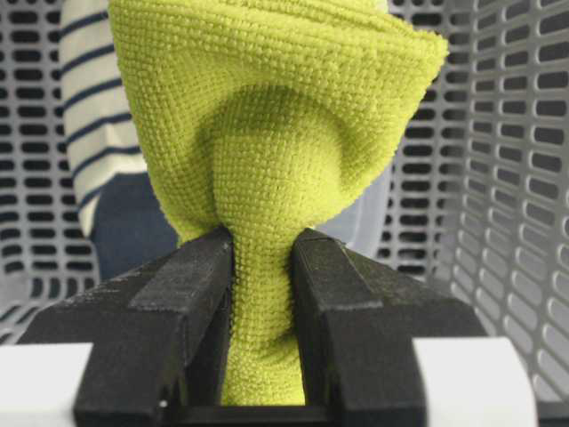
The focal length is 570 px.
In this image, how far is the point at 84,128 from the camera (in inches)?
12.56

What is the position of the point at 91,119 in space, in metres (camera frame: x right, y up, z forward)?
(-0.103, 0.051, 0.317)

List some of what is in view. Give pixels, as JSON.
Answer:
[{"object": "bunched yellow cloth", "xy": [267, 133]}]

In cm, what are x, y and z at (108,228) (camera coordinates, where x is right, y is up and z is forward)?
(-10.4, -1.1, 35.4)

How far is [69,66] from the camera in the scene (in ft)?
1.042

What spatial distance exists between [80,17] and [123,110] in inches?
2.22

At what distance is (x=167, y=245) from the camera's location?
0.358 metres

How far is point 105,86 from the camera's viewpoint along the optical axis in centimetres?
31.4

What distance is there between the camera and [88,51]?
0.314 m

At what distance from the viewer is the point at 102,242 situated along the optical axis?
35.8 centimetres

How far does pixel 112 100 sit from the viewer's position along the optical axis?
31.5 centimetres

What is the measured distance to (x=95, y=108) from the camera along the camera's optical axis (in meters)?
0.316
